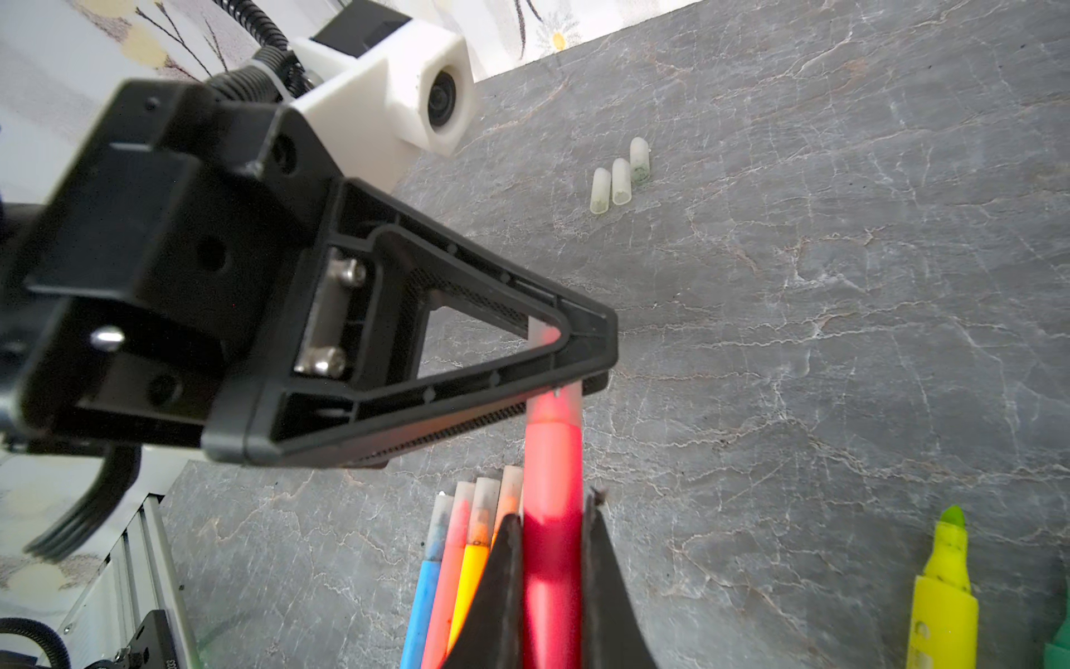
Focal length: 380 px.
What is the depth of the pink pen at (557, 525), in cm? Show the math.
True size ≈ 1.3 cm
Edge pixels: (523, 525), (580, 525)
Size in the image = 580 - 523 = 57 px
Distance = focal length * true size / size in the image = 380 * 1.3 / 57 = 8.7 cm
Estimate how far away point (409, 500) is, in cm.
28.0
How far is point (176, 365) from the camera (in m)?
0.074
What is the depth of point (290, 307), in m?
0.085
